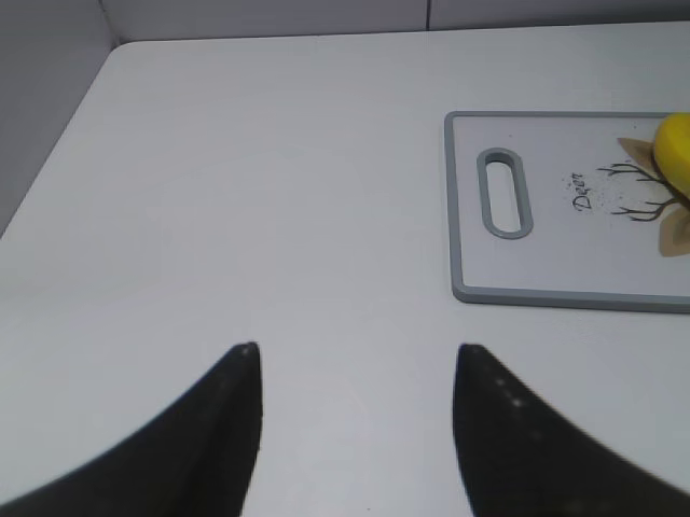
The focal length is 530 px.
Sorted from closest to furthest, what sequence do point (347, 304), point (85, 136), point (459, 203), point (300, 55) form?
point (347, 304) → point (459, 203) → point (85, 136) → point (300, 55)

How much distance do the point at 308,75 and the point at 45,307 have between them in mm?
365

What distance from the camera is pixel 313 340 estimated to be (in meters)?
0.392

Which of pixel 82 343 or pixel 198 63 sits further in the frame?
pixel 198 63

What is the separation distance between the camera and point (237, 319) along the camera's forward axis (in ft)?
1.336

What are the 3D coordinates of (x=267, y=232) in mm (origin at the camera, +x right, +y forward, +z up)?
(-70, 463, 8)

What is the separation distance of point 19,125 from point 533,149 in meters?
0.487

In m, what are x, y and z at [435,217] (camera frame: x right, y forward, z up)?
(0.076, 0.463, 0.022)

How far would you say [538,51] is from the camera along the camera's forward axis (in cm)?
61.5

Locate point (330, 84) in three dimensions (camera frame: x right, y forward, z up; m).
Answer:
(-0.020, 0.599, 0.178)

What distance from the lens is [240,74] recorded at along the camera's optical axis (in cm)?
62.3

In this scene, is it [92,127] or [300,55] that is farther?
[300,55]

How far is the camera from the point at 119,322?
0.412 meters

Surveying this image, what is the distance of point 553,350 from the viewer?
14.79 inches

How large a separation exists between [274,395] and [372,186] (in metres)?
0.214

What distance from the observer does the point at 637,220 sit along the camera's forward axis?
0.440 meters

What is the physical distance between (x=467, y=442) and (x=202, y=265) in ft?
1.202

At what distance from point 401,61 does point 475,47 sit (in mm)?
91

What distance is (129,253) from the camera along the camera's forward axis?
45.6cm

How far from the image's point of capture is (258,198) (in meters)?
0.490

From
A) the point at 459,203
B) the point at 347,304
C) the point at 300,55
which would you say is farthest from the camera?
the point at 300,55

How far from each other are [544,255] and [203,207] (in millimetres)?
300
